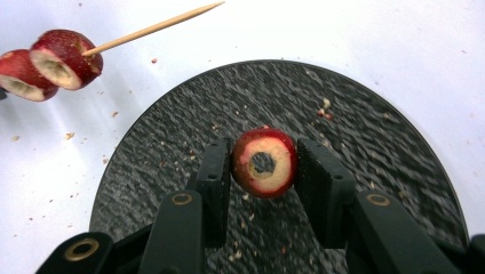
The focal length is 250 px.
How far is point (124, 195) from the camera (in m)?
0.161
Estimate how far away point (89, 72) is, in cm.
13.2
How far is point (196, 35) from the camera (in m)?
0.207
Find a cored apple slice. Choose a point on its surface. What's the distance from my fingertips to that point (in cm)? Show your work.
Where the fingertips would meet: pixel (261, 155), depth: about 11.2 cm
Cored apple slice: pixel (71, 70), depth: about 12.5 cm
Ahead = object depth - fingertip depth = 12.5 - 11.2 = 1.3 cm
Right of the fingertips: about -9.5 cm
Down from the fingertips: about -4.2 cm
Straight-line distance = sqrt(ahead^2 + right^2 + down^2) = sqrt(1.3^2 + (-9.5)^2 + (-4.2)^2) = 10.5 cm
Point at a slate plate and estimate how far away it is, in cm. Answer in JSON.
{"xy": [248, 94], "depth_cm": 16.7}
